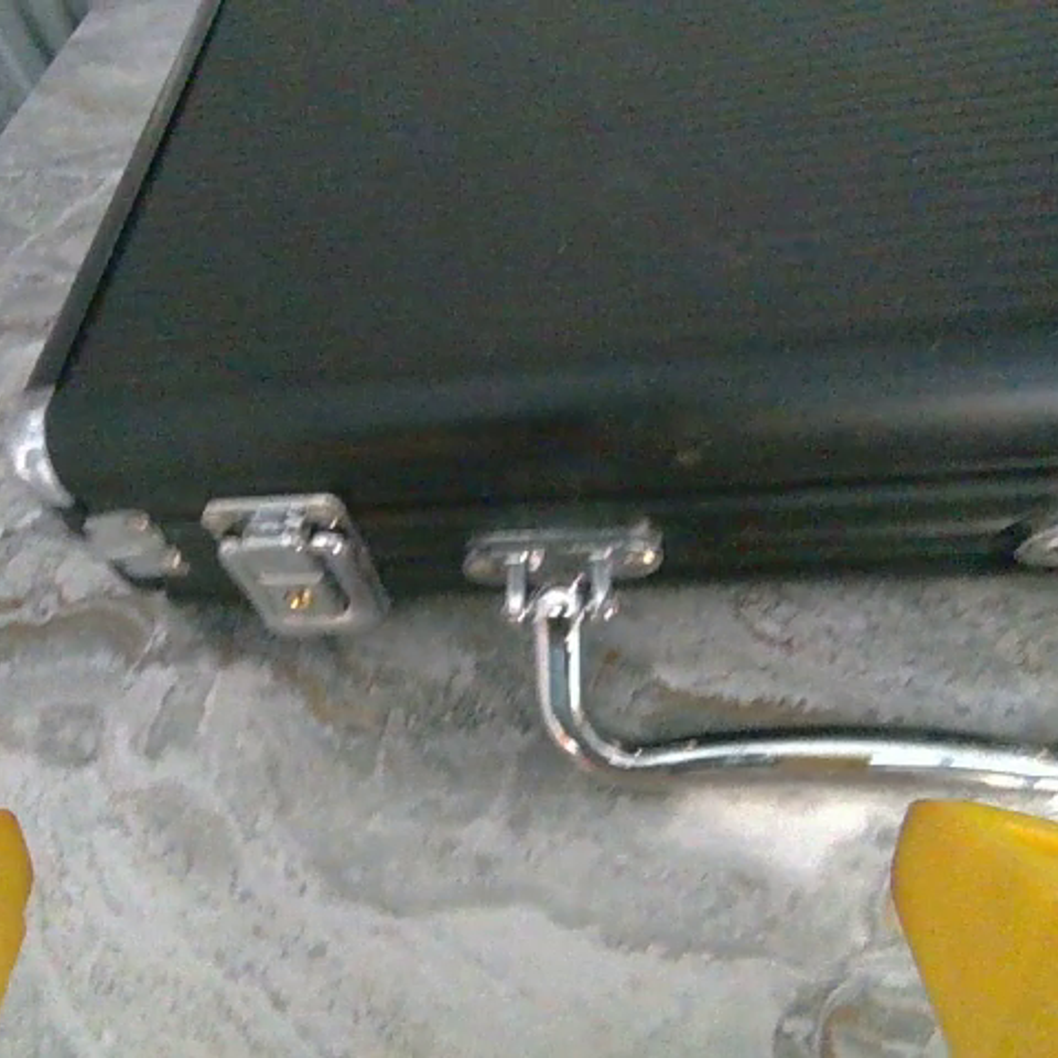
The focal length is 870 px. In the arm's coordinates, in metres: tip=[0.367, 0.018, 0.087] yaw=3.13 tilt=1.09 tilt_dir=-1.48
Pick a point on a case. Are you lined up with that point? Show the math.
Case: pixel (653, 265)
Where the gripper would land if lowered straight down: (531, 972)
Gap right in the image ≈ 0.033 m
Gap up in the image ≈ 0.093 m
Image right, in the arm's axes = (cos(yaw), sin(yaw)) = (cos(3.13), sin(3.13)) = (-1.000, 0.012)
Image up, in the arm's axes = (-sin(yaw), cos(yaw)) = (-0.012, -1.000)
Move = gap right × image right + gap up × image up = 0.033 × (-1.000, 0.012) + 0.093 × (-0.012, -1.000) = (-0.034, -0.093) m
Goal = tip + move = (0.367, 0.018) + (-0.034, -0.093) = (0.333, -0.075) m
Length of the move = √((-0.034)² + (-0.093)²) = 0.099 m
Lined up (within 0.02 m)? 0.099 ≥ 0.02, so no
